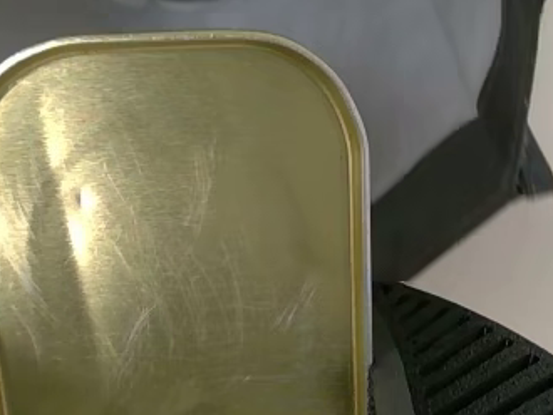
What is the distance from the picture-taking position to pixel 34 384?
8.6 centimetres

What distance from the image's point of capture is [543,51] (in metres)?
0.35

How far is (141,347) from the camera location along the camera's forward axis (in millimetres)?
88

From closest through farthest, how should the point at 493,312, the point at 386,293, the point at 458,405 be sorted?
the point at 458,405
the point at 386,293
the point at 493,312

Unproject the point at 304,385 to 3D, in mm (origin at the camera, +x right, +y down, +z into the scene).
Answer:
(4, 25, 92)

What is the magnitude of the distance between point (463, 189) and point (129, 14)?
8.03 inches

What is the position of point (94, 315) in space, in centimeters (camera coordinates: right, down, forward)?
(-2.5, 1.5, 8.7)

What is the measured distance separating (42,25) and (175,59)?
0.768 feet

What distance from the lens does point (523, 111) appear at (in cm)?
16.8

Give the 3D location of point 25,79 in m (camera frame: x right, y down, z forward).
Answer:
(-0.032, -0.016, 0.084)

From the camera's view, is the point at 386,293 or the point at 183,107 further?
the point at 386,293

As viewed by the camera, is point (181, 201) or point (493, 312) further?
point (493, 312)

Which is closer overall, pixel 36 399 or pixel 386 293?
pixel 36 399

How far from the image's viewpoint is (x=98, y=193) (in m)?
0.09

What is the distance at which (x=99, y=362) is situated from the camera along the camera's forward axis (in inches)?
3.44

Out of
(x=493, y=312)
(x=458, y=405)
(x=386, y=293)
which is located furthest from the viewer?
(x=493, y=312)

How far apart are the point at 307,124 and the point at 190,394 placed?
4.0cm

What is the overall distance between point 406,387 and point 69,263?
4.8 centimetres

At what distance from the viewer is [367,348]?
94 millimetres

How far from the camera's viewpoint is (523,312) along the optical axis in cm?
29.4

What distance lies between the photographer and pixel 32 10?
0.967ft

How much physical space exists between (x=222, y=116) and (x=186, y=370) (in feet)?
0.12
